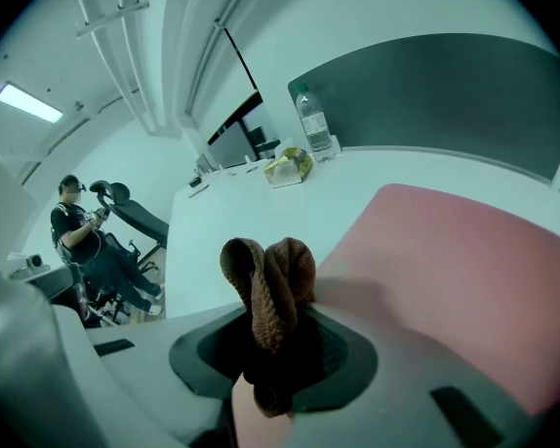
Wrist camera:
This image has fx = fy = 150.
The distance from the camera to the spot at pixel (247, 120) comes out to 58.1 inches.
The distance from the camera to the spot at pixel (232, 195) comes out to 19.6 inches.
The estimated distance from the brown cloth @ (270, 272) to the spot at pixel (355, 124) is 17.2 inches.
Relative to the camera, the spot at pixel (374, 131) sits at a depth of 12.1 inches.
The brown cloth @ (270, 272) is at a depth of 3.2 inches.
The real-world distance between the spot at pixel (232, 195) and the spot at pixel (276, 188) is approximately 7.6 inches.
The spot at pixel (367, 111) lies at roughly 11.2 inches from the camera.
